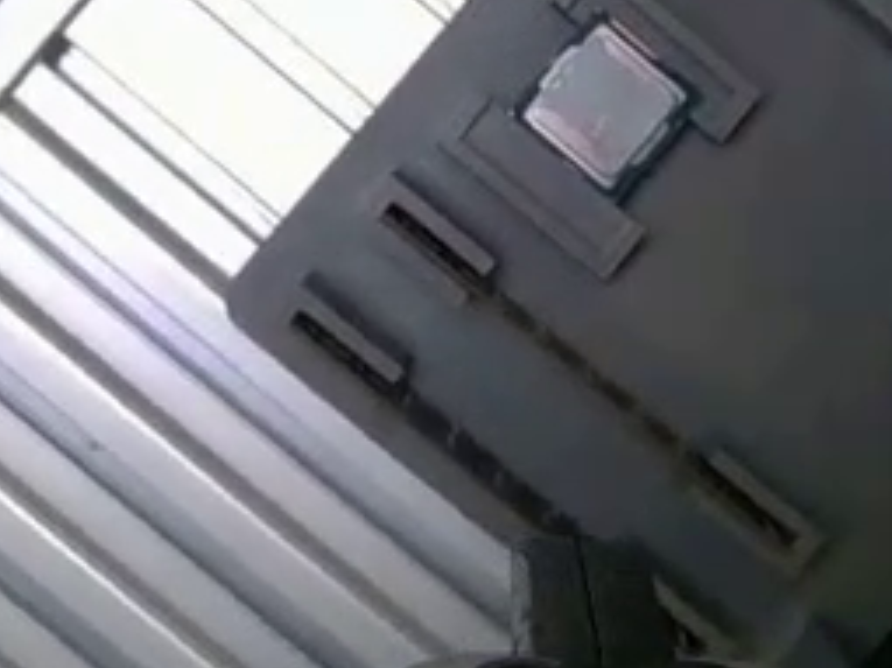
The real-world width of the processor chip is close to 4 cm.
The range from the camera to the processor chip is 36 cm.
